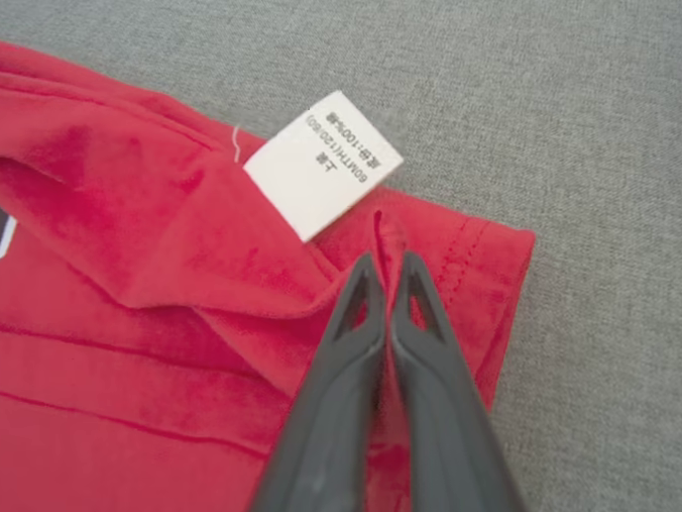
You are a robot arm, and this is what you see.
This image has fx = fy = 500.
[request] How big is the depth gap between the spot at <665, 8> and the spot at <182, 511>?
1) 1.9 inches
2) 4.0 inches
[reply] 1) 1.9 inches
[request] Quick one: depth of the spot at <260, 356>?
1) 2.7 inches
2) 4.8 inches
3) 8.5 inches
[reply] 2) 4.8 inches
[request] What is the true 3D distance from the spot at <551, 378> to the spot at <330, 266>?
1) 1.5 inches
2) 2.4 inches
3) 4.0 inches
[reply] 2) 2.4 inches
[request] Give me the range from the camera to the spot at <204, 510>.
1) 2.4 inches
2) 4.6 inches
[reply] 2) 4.6 inches
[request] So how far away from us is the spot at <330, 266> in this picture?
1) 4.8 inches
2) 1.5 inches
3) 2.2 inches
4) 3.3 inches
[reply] 1) 4.8 inches
